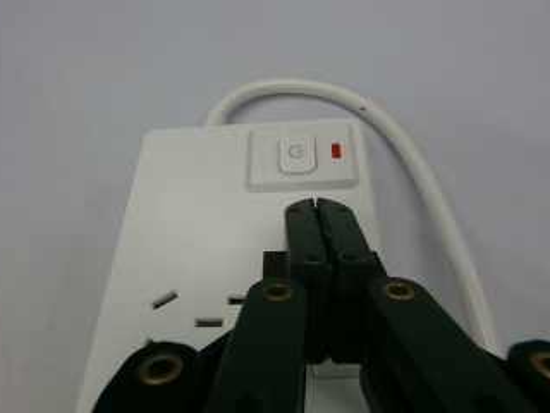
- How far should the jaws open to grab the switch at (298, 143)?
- 1.3 centimeters
